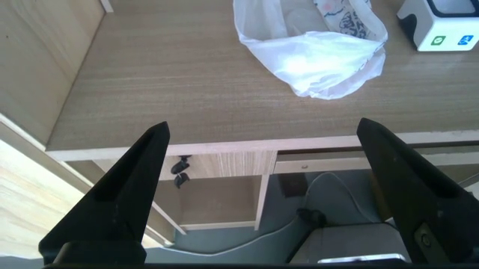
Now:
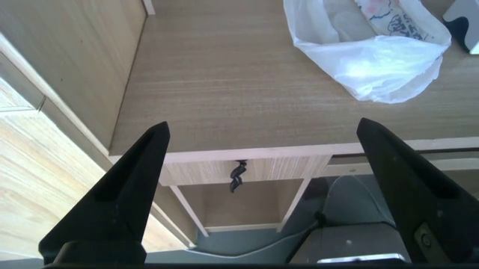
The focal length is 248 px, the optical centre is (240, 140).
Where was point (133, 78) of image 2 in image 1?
[81, 76]
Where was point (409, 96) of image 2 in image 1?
[346, 91]
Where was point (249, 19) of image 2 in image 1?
[206, 17]
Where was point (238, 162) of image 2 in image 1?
[180, 158]
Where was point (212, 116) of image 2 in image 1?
[152, 113]
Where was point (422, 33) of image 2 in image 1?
[366, 30]
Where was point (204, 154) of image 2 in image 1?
hidden
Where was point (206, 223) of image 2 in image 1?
[181, 221]
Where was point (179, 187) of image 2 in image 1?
hidden
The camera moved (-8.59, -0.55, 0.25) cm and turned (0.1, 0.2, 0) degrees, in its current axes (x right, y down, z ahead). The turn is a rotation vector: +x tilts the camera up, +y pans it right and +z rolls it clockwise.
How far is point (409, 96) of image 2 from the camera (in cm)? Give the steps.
In image 1: (346, 91)
Lens distortion: small
Without the rotation = (346, 91) rotated by (-0.1, -0.2, 0) degrees = (345, 92)
Parallax in x = 345 - 409 = -64 px
Pixels from centre = 345 - 240 = 105 px
Depth = (focal length · move right - pixels from centre · move ahead) / parallax = (248 · (-8.59) - 105 · 0.25) / (-64) = (-2130.32 - 26.25) / (-64) = -2156.57 / (-64) = 33.7 cm
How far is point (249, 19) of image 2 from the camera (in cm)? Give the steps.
In image 1: (206, 17)
Lens distortion: small
Without the rotation = (206, 17) rotated by (-0.1, -0.2, 0) degrees = (205, 17)
Parallax in x = 205 - 249 = -44 px
Pixels from centre = 205 - 240 = -35 px
Depth = (focal length · move right - pixels from centre · move ahead) / parallax = (248 · (-8.59) - (-35) · 0.25) / (-44) = (-2130.32 - (-8.75)) / (-44) = -2121.57 / (-44) = 48.2 cm
